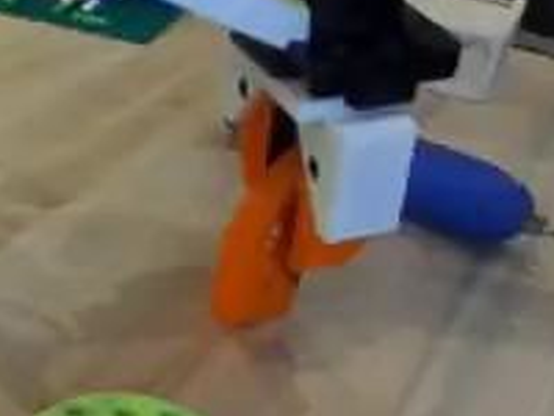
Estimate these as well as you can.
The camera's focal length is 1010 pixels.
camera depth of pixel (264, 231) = 18.9in
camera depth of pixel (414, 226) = 24.8in
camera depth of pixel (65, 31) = 32.7in
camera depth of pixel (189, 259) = 21.6in
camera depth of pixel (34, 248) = 21.0in
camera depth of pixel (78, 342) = 18.3in
